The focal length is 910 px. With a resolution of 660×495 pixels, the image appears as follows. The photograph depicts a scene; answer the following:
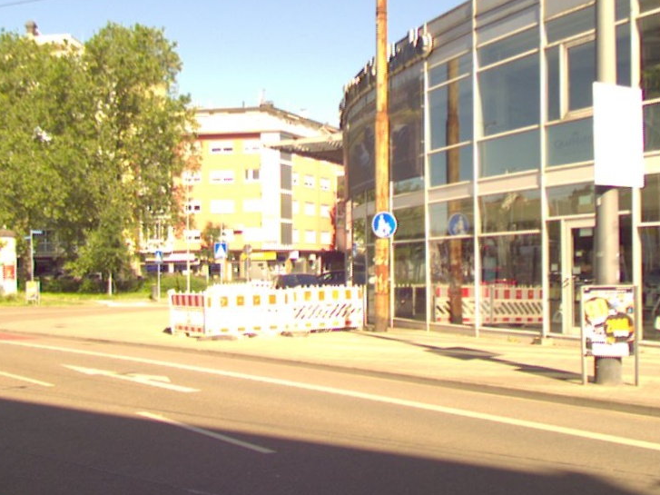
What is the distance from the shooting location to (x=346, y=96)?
91.2 ft

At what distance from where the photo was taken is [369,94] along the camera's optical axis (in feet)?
83.8

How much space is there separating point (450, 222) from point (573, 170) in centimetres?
539

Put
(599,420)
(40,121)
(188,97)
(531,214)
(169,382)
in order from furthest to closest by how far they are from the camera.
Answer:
(40,121) > (188,97) > (531,214) > (169,382) > (599,420)

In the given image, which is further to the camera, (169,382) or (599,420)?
(169,382)

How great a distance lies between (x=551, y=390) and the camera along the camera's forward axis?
11.6 meters

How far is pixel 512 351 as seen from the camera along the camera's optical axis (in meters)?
16.2

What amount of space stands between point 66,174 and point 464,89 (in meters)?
41.5

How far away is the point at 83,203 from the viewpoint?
2489 inches

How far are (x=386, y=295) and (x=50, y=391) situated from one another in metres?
16.7

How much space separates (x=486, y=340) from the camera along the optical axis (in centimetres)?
1907

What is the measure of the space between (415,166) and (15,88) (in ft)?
174

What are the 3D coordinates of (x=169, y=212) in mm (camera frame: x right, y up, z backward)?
(-11956, 2500, -66160)

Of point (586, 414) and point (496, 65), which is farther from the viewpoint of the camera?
point (496, 65)

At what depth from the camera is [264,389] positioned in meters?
12.3

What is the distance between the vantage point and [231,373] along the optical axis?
48.3 ft

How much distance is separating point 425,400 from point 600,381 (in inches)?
97.1

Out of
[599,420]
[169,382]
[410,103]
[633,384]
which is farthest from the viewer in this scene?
[410,103]

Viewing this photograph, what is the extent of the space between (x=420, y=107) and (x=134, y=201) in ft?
138

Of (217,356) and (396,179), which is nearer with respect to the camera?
(217,356)

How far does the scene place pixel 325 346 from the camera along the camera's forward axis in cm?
1839

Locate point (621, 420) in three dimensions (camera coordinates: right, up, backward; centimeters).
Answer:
(303, -176, -977)

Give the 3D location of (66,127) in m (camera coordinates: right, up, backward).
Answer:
(-18.45, 8.16, -62.05)
